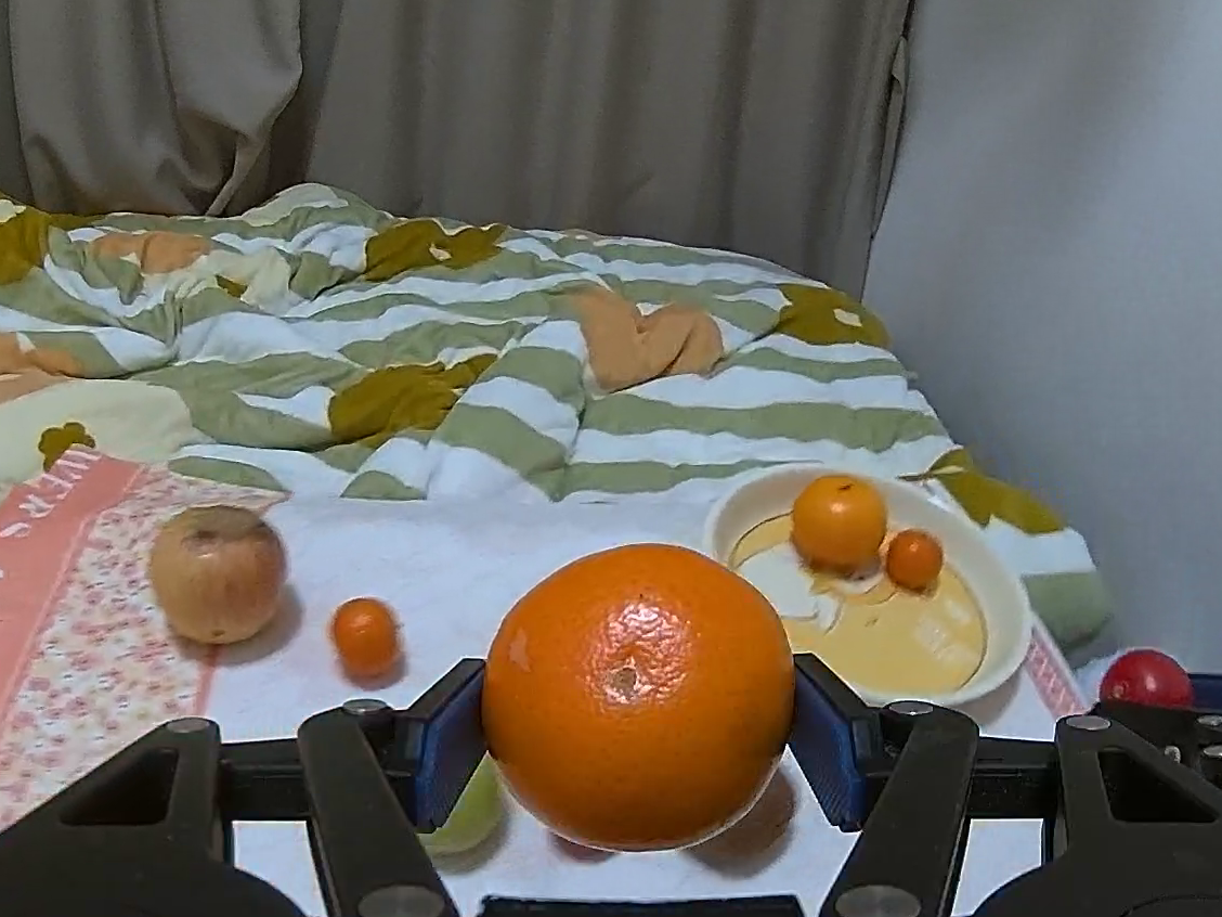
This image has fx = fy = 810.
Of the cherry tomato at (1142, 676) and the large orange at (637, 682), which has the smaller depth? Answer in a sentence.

In the comparison between the cherry tomato at (1142, 676) and the large orange at (637, 682), the closer to the camera is the large orange.

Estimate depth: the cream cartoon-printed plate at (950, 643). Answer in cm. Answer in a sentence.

The cream cartoon-printed plate at (950, 643) appears at a camera distance of 45 centimetres.

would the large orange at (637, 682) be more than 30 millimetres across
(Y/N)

Y.

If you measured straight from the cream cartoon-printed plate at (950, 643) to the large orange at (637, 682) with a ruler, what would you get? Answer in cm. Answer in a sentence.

The cream cartoon-printed plate at (950, 643) and the large orange at (637, 682) sit about 37 centimetres from each other.

